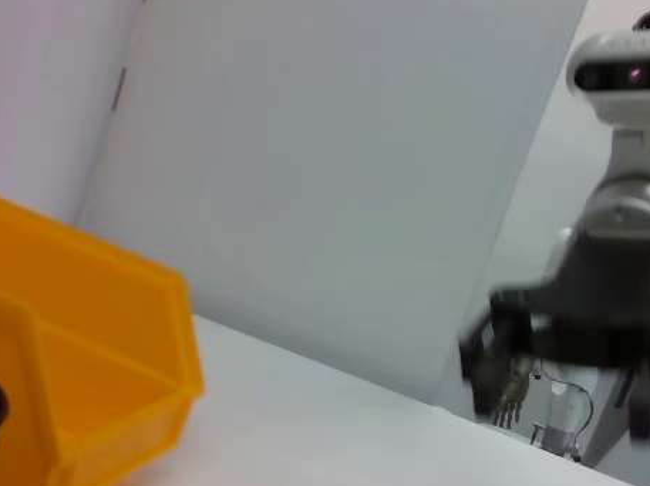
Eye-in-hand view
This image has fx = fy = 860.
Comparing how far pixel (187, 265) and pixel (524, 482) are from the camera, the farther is pixel (187, 265).
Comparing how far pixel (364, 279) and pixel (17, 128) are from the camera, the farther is pixel (364, 279).
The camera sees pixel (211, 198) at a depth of 871mm.
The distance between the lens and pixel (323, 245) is 854mm.
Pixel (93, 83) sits 819mm from the camera.
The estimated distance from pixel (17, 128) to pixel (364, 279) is 341mm.
